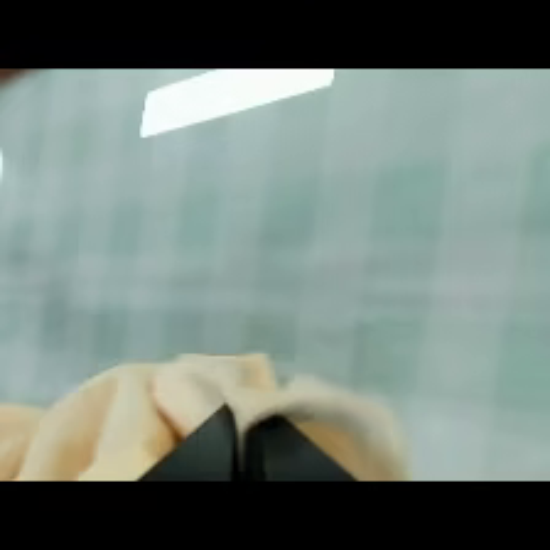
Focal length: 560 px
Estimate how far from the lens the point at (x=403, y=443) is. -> 28.0 centimeters
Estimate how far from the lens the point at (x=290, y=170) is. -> 33.1 centimeters
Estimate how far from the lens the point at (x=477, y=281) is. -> 26.2 centimeters
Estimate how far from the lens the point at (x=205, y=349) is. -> 36.5 centimeters
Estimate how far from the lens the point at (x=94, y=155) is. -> 46.4 centimeters
